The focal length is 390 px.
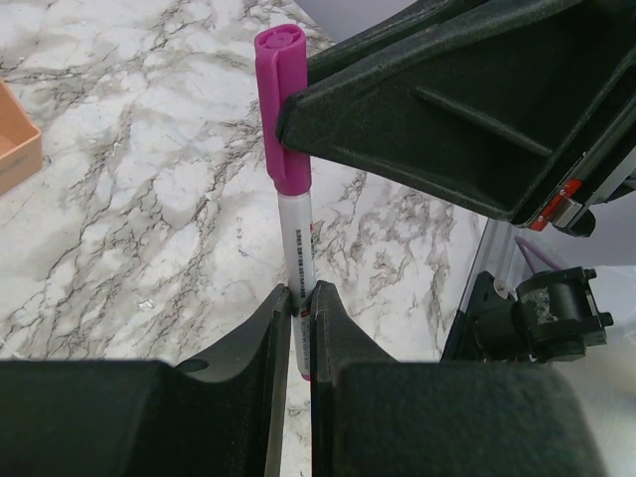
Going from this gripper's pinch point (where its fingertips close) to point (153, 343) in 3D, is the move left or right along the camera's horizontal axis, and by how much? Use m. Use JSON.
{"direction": "left", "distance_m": 0.122}

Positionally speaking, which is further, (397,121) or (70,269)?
(70,269)

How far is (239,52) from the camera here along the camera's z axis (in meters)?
0.486

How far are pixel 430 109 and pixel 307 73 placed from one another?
35mm

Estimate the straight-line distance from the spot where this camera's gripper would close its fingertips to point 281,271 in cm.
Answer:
23.8

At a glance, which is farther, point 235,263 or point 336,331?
point 235,263

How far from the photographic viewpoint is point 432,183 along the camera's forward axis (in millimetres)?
114

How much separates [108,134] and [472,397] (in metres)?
0.394

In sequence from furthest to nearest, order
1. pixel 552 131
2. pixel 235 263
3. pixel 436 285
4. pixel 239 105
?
1. pixel 436 285
2. pixel 239 105
3. pixel 235 263
4. pixel 552 131

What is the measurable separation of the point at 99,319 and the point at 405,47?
11.25 inches

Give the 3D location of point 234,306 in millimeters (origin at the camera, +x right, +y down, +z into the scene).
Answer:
(-77, 55, 344)

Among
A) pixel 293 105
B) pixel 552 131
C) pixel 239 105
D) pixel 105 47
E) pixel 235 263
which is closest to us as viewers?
pixel 293 105

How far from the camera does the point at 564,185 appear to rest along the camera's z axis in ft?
0.384

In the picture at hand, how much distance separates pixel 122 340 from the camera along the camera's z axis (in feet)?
0.945

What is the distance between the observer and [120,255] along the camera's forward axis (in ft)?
1.023

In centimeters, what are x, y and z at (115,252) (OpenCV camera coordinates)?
(-16.5, 0.7, 31.1)

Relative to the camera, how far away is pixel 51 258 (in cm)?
28.5

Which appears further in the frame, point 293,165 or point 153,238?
point 153,238

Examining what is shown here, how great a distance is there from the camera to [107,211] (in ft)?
1.054

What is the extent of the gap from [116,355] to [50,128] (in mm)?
199

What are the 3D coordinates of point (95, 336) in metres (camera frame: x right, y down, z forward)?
(-0.164, 0.067, 0.280)

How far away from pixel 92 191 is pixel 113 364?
33.9 centimetres

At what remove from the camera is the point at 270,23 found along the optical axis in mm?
544

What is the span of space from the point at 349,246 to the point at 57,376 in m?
0.416

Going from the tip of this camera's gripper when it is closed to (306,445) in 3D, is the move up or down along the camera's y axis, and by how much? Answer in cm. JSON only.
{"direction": "down", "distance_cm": 15.2}

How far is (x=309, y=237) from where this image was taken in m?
0.123

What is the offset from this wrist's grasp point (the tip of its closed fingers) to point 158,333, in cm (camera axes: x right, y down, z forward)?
(-12.0, 5.1, 15.4)
